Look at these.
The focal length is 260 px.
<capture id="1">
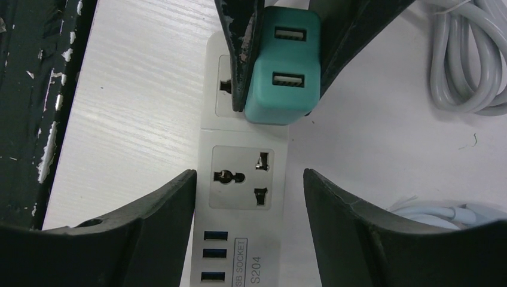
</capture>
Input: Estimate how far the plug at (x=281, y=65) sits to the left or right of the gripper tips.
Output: My estimate is 0.5 in right.
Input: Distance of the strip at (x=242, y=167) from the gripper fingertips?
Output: About 0.5 in from the strip at (x=242, y=167).
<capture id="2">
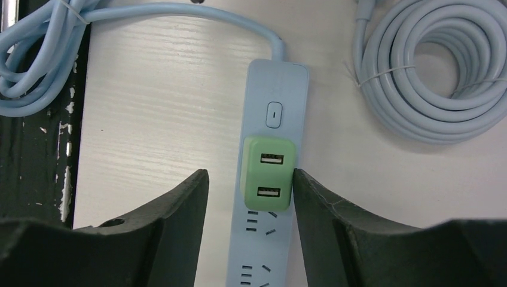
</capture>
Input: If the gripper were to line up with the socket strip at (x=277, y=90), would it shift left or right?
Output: It's right for the socket strip at (x=277, y=90).
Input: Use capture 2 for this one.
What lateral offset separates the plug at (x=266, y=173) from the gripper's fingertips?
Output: Close to 0.4 in right.
